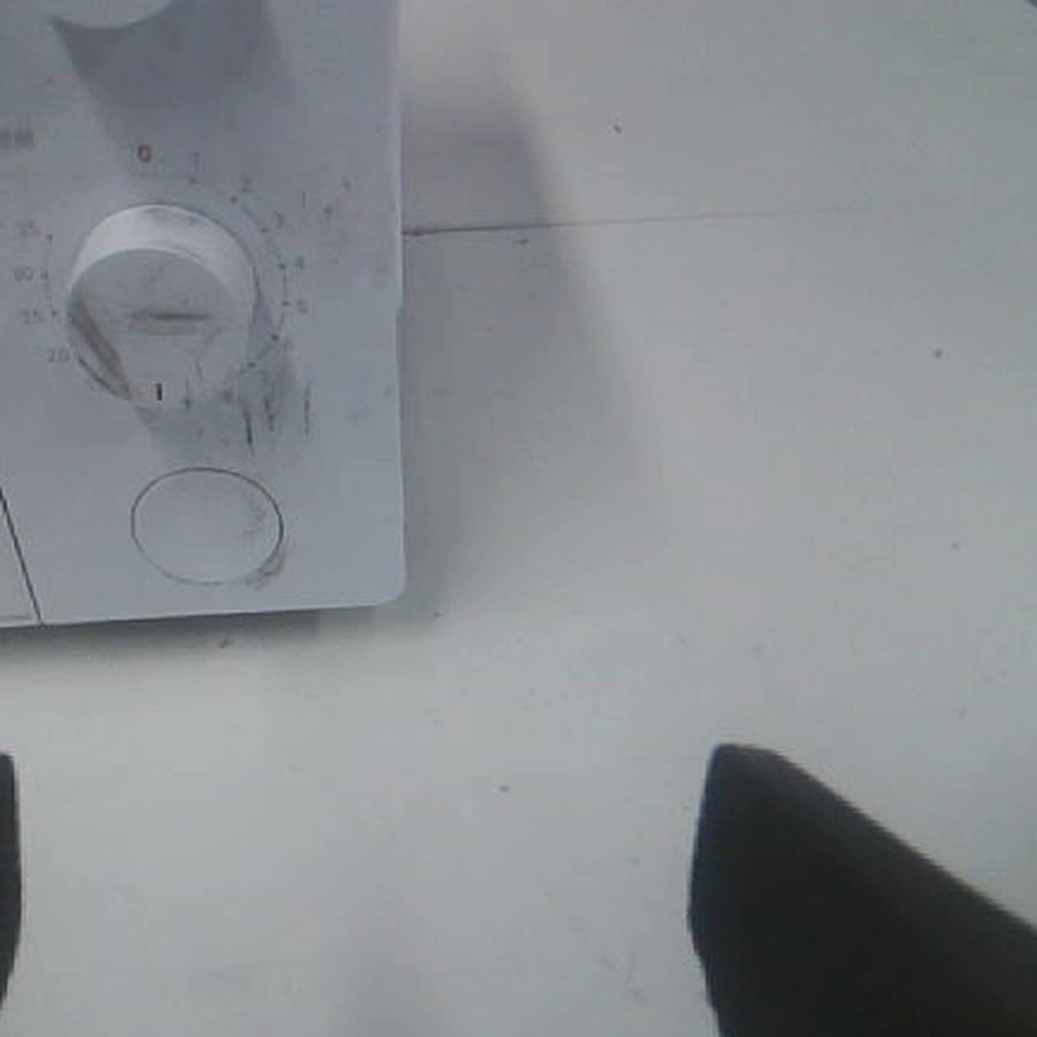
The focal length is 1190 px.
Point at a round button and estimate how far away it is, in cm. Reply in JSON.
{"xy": [206, 523], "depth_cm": 28.2}
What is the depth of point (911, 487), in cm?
35.5
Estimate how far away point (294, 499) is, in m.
0.28
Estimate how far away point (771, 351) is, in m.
0.42
